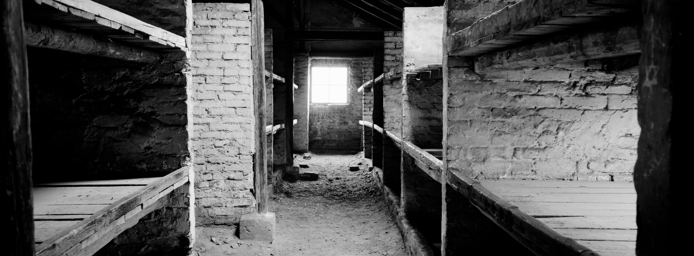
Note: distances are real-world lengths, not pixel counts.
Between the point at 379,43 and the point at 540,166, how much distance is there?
7504 millimetres

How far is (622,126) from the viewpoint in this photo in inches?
97.7

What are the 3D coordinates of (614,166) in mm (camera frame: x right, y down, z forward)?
(1700, 246, 2502)

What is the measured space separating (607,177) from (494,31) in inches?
54.6

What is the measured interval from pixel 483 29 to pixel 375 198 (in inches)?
190

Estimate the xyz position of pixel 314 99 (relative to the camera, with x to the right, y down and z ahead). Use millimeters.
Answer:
(-993, -879, 12109)

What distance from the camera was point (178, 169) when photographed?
2.63 m

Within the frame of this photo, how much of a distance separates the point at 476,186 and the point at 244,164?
3.08 metres

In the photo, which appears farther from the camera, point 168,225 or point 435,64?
point 435,64

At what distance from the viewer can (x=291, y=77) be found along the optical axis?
7711 mm

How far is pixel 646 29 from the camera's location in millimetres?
995

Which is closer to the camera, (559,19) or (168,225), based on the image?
(559,19)

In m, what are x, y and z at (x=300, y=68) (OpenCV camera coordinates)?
(-1.28, -1.62, 10.76)

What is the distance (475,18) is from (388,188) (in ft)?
12.8

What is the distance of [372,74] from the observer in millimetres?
10820

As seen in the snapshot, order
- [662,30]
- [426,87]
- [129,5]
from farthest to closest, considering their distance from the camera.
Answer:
[426,87] > [129,5] > [662,30]

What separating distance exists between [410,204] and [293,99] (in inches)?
173

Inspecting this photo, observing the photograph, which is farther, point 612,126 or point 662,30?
point 612,126

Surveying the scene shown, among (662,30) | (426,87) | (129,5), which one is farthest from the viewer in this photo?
(426,87)

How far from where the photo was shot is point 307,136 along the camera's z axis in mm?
11234

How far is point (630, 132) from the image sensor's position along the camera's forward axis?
97.4 inches

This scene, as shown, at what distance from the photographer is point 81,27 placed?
1.76 m

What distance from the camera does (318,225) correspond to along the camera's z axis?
17.8ft
